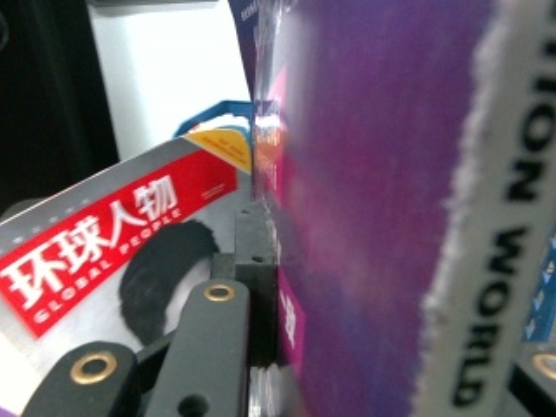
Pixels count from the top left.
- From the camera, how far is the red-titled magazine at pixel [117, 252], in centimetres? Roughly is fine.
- approximately 25 centimetres
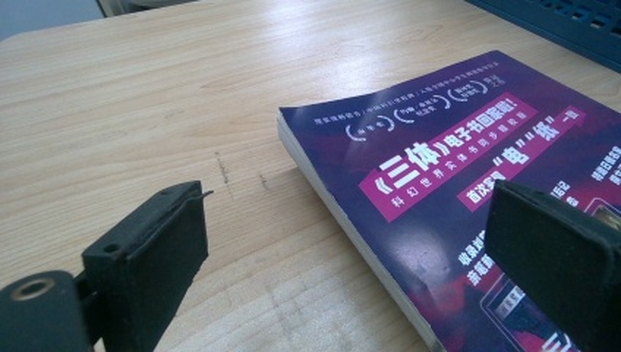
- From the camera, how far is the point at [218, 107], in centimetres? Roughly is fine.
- approximately 24 centimetres
